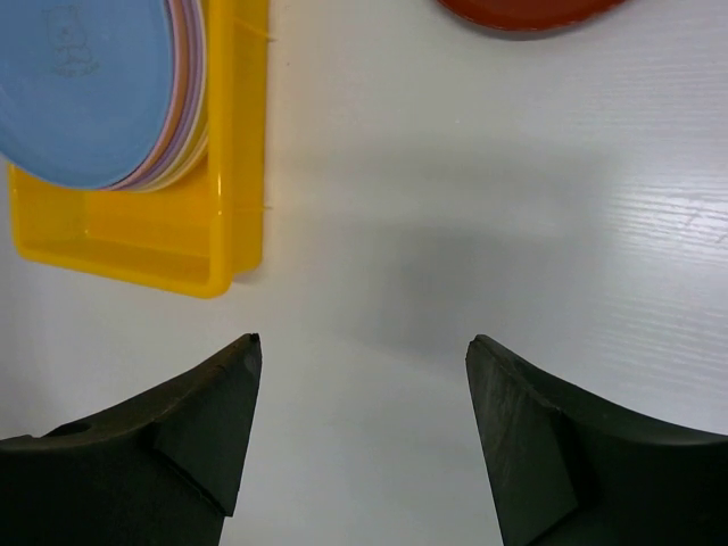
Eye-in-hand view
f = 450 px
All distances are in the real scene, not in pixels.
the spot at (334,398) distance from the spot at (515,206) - 19.6 centimetres
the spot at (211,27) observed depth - 27.5 centimetres
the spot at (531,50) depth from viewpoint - 25.6 centimetres
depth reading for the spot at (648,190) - 24.2 centimetres
